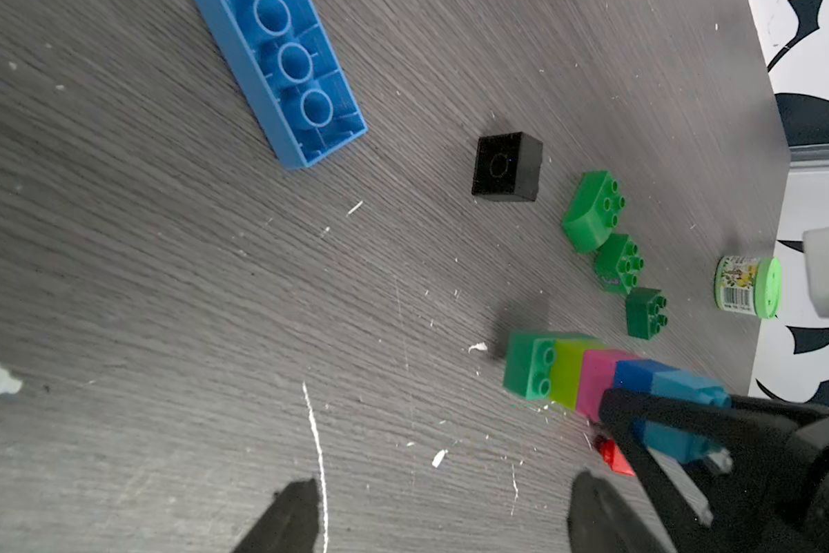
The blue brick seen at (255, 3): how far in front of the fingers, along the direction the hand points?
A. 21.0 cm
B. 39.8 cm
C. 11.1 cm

C

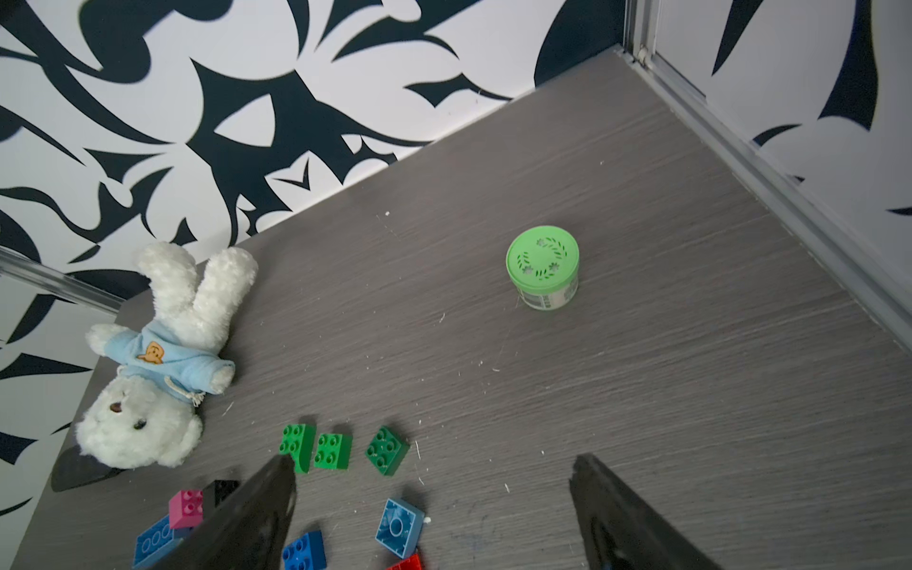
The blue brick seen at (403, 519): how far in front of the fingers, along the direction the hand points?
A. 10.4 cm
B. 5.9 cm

A

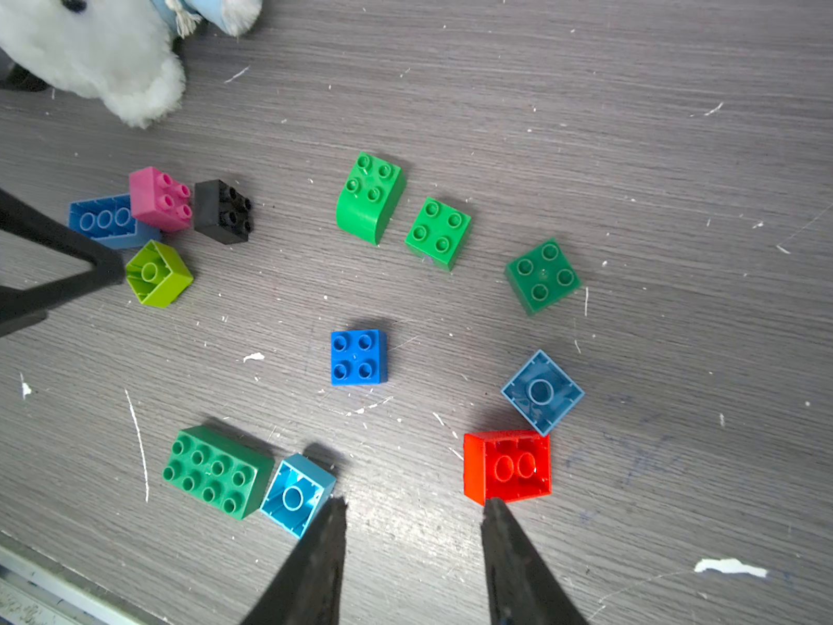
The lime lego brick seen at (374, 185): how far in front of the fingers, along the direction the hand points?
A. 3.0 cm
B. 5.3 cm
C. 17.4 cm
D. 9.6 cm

C

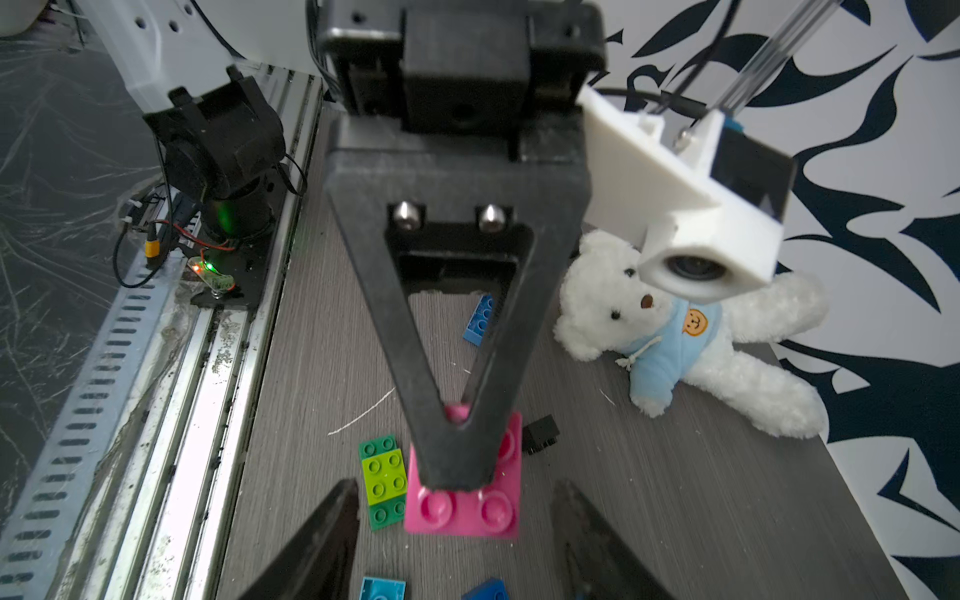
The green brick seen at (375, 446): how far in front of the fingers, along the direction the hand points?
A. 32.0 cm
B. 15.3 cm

B

